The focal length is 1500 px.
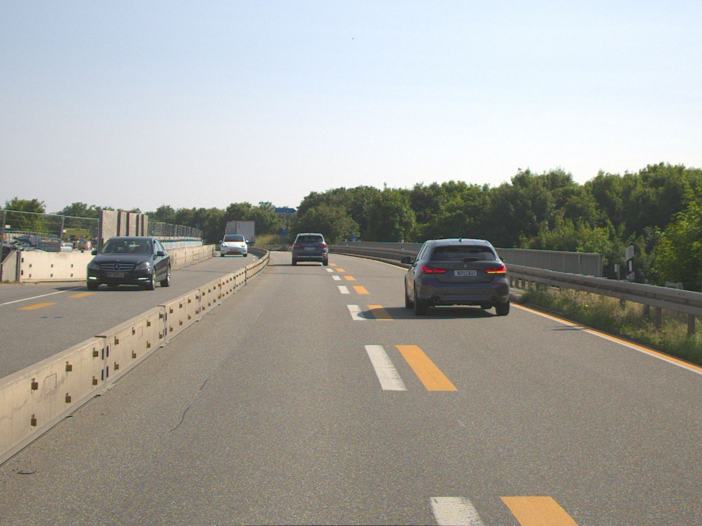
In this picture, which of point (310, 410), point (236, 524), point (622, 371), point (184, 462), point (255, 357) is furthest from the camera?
point (255, 357)

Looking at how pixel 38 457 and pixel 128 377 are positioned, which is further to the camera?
pixel 128 377

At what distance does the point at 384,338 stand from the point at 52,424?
11.6 m

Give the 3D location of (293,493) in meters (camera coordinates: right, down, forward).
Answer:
(-0.34, 1.36, 8.96)

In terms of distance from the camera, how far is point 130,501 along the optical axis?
8.73 m

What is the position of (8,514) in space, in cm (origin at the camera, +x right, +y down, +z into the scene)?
(-187, 137, 820)

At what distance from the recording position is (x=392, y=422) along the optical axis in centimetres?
1257

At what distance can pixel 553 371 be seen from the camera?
675 inches

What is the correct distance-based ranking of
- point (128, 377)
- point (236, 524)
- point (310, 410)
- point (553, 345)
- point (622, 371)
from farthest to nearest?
point (553, 345)
point (622, 371)
point (128, 377)
point (310, 410)
point (236, 524)

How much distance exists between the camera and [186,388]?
1506 centimetres

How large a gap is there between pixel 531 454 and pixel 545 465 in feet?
2.04

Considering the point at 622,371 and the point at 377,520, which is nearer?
the point at 377,520

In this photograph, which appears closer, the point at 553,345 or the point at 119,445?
the point at 119,445

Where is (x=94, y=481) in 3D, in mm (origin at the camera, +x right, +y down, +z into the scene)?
(-1606, 1360, 9423)

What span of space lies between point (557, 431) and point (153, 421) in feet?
10.8

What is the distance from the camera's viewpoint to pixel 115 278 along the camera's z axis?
40.1 meters

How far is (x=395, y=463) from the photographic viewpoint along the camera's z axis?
33.7 feet

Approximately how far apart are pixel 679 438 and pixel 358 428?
8.22 feet

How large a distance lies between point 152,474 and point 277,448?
1.47m

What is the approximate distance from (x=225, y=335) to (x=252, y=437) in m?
11.0

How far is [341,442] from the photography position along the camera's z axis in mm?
11260

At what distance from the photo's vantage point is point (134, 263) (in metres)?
40.2

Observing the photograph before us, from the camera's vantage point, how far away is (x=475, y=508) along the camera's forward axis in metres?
8.59
